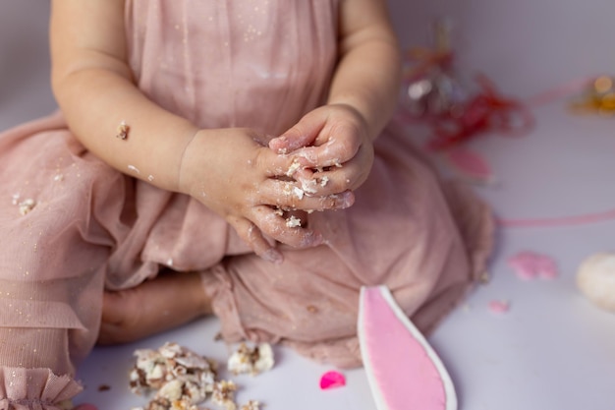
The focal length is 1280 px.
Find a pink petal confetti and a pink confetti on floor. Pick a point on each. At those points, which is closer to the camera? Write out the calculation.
Pink petal confetti: pixel (470, 164), depth ≈ 96.6 cm
Pink confetti on floor: pixel (533, 265), depth ≈ 84.3 cm
Depths: 84.3 < 96.6
Answer: pink confetti on floor
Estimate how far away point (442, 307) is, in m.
0.803
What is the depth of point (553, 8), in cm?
114.2
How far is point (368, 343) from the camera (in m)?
0.758
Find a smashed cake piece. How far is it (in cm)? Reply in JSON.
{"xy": [251, 359], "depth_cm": 76.0}
